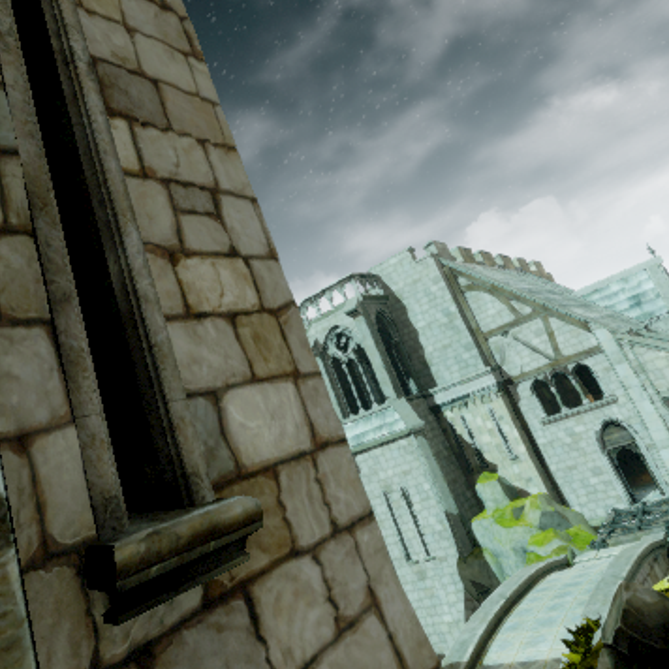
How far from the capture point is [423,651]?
227 cm

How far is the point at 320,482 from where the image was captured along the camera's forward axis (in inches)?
86.5

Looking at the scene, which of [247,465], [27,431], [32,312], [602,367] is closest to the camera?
[27,431]

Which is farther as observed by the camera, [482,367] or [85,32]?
[482,367]

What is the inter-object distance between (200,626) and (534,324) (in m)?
30.1

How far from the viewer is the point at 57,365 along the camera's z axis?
150 centimetres

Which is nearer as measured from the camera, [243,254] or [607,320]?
[243,254]

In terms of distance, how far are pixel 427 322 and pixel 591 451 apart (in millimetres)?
8890

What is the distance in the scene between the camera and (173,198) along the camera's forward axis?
212cm

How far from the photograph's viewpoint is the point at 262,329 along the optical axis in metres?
2.26

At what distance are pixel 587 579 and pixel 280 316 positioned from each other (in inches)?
784

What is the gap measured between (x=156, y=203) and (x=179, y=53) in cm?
100

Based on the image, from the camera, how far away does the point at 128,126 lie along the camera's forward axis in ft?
6.81

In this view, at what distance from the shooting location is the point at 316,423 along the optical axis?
90.3 inches

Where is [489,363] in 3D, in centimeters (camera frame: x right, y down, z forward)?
(725, 107, 3117)

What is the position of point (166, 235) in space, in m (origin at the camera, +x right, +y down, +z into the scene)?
(-0.60, -0.35, 2.03)

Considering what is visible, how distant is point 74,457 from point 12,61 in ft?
4.17

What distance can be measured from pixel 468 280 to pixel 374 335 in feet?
18.2

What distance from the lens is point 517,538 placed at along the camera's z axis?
25.6 metres

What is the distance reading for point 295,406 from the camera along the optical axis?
2238 millimetres

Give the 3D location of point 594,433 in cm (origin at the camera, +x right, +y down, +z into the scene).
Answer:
(1100, 387, 2917)

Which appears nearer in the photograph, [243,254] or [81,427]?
[81,427]

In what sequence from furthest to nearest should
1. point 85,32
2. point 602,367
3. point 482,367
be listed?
point 482,367
point 602,367
point 85,32
